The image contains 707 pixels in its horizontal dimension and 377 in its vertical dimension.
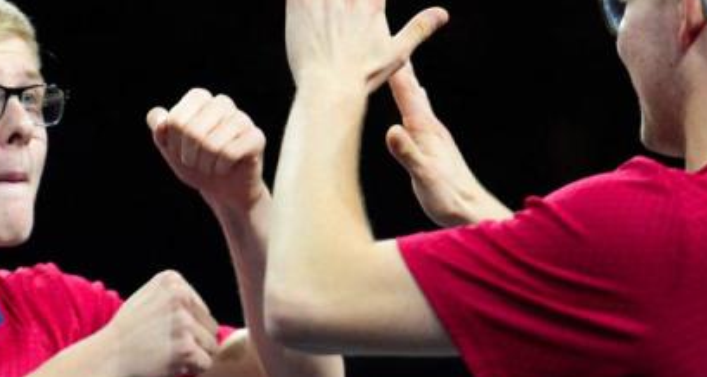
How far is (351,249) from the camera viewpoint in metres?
5.25

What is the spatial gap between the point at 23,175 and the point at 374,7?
4.71ft

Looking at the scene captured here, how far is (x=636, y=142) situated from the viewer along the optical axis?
1378cm

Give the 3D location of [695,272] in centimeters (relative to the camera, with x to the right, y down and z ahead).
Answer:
(50, 12, 519)

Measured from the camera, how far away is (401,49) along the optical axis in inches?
230

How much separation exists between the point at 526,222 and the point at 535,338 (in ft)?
0.58

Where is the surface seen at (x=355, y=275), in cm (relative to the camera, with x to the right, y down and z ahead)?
(0, 13, 521)

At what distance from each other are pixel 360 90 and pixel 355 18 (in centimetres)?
19

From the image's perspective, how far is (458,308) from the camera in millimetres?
5234

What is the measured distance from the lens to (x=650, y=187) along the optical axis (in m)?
5.24

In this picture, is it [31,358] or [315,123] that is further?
[31,358]

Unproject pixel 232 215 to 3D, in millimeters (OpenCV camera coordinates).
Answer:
(-234, 52, 6852)

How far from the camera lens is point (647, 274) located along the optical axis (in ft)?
17.0

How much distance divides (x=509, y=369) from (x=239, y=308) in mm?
7093

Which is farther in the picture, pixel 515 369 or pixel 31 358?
pixel 31 358

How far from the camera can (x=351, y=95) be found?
561 centimetres

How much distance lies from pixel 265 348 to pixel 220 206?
43cm

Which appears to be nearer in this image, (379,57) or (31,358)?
(379,57)

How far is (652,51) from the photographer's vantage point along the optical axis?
581cm

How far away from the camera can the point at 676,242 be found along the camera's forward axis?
5179mm

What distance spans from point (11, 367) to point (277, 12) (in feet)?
26.1
